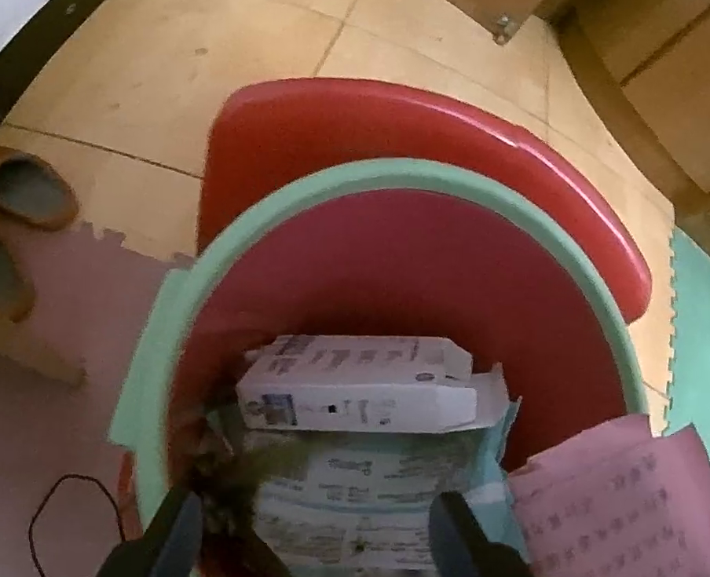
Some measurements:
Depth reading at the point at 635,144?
1.050 m
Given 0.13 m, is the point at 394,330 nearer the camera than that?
no
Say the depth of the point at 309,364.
0.282 m
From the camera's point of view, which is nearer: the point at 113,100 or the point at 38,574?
the point at 38,574
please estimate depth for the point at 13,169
0.580 m
